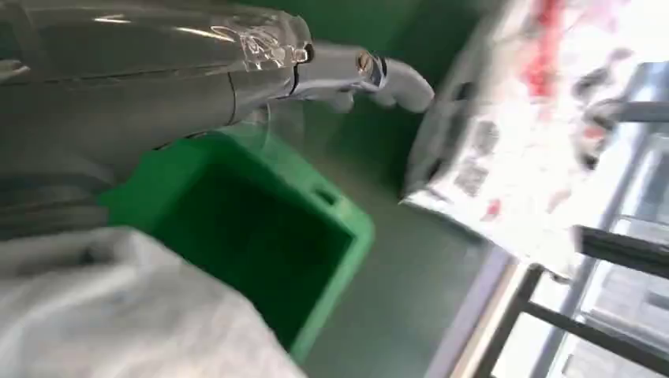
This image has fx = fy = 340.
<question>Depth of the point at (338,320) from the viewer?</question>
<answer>0.372 m</answer>
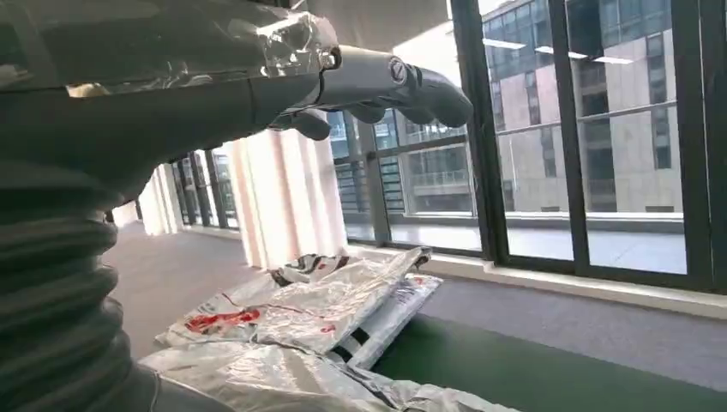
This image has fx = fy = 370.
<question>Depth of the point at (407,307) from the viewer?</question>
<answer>0.600 m</answer>
